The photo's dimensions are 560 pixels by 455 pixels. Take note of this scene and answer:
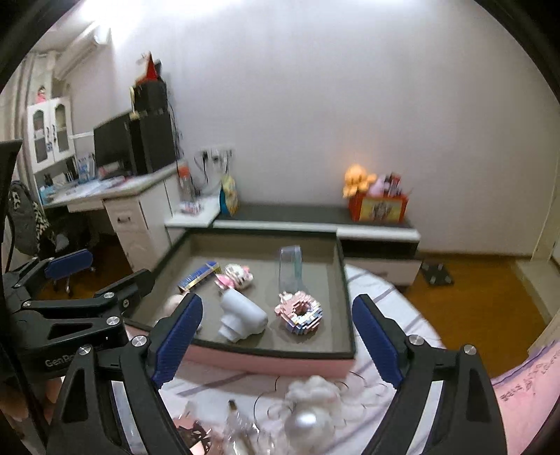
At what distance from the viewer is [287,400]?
178 millimetres

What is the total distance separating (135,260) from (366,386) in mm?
1354

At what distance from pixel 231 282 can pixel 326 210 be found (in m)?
1.05

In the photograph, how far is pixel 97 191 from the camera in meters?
0.94

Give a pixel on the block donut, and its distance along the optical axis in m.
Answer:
(301, 312), 0.260 m

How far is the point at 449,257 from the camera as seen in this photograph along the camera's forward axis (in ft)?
4.53

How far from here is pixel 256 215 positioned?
123.4 centimetres

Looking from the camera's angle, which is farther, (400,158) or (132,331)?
(400,158)

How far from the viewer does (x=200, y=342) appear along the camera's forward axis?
0.19 metres

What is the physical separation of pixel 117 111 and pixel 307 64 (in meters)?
1.44

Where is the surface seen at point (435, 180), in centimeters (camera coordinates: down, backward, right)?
(-39.5, -111.2, 106.9)

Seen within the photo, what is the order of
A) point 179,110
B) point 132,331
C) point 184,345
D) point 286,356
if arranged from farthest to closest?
point 179,110 > point 132,331 > point 286,356 > point 184,345

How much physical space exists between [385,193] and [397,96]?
23.93 inches

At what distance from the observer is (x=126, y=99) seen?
3.483 ft

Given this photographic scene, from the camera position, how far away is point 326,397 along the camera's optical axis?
0.15 metres

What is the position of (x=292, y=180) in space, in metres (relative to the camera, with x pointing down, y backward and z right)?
(-0.359, -1.287, 0.098)

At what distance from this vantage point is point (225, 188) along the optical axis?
1.19 meters

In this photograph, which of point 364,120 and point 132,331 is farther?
point 364,120
